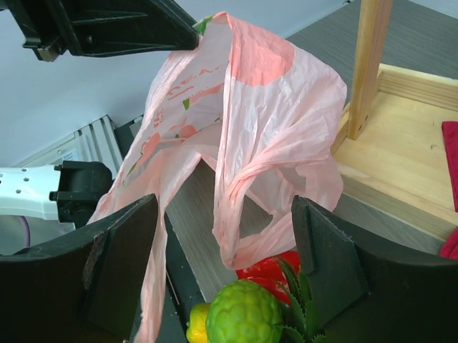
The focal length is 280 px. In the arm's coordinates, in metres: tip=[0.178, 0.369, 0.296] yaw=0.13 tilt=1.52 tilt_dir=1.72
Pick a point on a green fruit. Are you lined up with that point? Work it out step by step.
Green fruit: pixel (244, 312)
Spot straight below the gripper: (270, 291)
Offset right in the image: about -0.018 m
Offset up in the image: about -0.029 m
Image right, in the arm's axes = (cos(yaw), sin(yaw)) = (cos(0.13), sin(0.13)) = (0.992, 0.130)
Image up, in the arm's axes = (-sin(yaw), cos(yaw)) = (-0.130, 0.992)
Move = offset right * image right + offset up * image up = -0.018 * (0.992, 0.130) + (-0.029) * (-0.130, 0.992) = (-0.014, -0.031) m
Goal = tip + move = (0.178, 0.369) + (-0.014, -0.031) = (0.164, 0.338) m
Distance to move = sqrt((-0.014)^2 + (-0.031)^2) = 0.034 m
Lined up (within 0.02 m)? 0.034 >= 0.02, so no
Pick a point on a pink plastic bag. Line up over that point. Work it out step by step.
Pink plastic bag: pixel (247, 103)
Spot straight below the gripper: (270, 291)
Offset right in the image: about 0.017 m (as if seen from straight overhead; perspective puts the point's pixel left of the landing spot)
Offset up in the image: about 0.061 m
Image right, in the arm's axes = (cos(yaw), sin(yaw)) = (cos(0.13), sin(0.13)) = (0.992, 0.130)
Image up, in the arm's axes = (-sin(yaw), cos(yaw)) = (-0.130, 0.992)
Move = offset right * image right + offset up * image up = 0.017 * (0.992, 0.130) + 0.061 * (-0.130, 0.992) = (0.009, 0.063) m
Goal = tip + move = (0.178, 0.369) + (0.009, 0.063) = (0.187, 0.432) m
Distance to move = sqrt(0.009^2 + 0.063^2) = 0.064 m
Lined up to begin with (within 0.02 m)? 0.064 >= 0.02, so no
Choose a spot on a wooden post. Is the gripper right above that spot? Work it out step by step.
Wooden post: pixel (374, 17)
Spot straight below the gripper: (270, 291)
Offset right in the image: about 0.145 m
Offset up in the image: about 0.224 m
Image right, in the arm's axes = (cos(yaw), sin(yaw)) = (cos(0.13), sin(0.13)) = (0.992, 0.130)
Image up, in the arm's axes = (-sin(yaw), cos(yaw)) = (-0.130, 0.992)
Move = offset right * image right + offset up * image up = 0.145 * (0.992, 0.130) + 0.224 * (-0.130, 0.992) = (0.115, 0.241) m
Goal = tip + move = (0.178, 0.369) + (0.115, 0.241) = (0.293, 0.610) m
Distance to move = sqrt(0.115^2 + 0.241^2) = 0.267 m
Lined up (within 0.02 m)? 0.267 >= 0.02, so no
